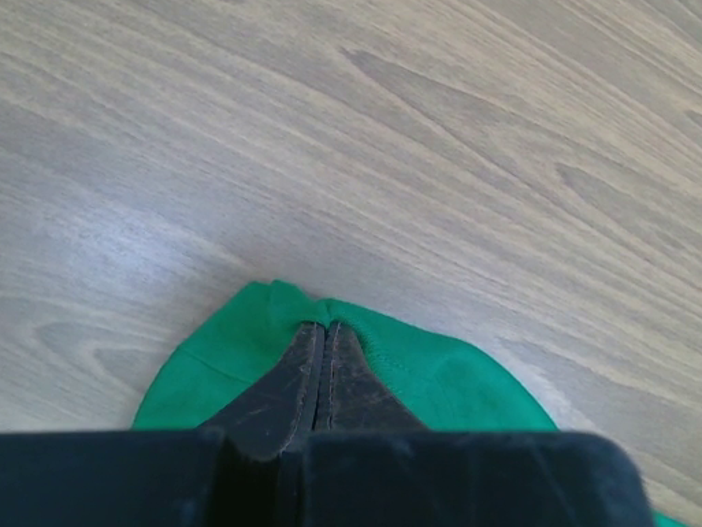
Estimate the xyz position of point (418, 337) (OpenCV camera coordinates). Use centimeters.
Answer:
(3.1, 3.5, 25.1)

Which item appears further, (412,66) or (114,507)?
(412,66)

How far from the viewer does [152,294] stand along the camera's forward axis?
223 millimetres

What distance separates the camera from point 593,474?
0.033 metres

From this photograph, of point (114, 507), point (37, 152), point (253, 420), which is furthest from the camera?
point (37, 152)

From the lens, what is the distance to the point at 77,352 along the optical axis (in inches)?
8.44

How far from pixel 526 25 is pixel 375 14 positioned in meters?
0.081

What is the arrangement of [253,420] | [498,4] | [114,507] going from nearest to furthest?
1. [114,507]
2. [253,420]
3. [498,4]

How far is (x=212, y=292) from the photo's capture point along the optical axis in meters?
0.229

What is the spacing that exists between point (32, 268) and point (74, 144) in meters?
0.053

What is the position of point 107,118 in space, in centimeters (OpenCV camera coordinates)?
(-10.1, -6.0, 22.2)

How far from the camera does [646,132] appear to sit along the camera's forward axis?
291mm

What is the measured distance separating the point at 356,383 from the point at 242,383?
145 millimetres

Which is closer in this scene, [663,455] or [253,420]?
[253,420]

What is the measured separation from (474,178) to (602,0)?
127 millimetres

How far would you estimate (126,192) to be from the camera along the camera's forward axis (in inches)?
8.75

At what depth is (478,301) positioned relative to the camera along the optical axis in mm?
260

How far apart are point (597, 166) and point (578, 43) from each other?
66mm

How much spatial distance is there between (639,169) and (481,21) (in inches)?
4.59

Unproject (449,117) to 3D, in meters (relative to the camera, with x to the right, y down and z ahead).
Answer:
(0.048, -0.071, 0.261)

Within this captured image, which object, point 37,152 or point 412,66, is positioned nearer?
point 37,152

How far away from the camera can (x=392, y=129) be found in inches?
9.98

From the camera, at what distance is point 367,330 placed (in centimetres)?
24.2
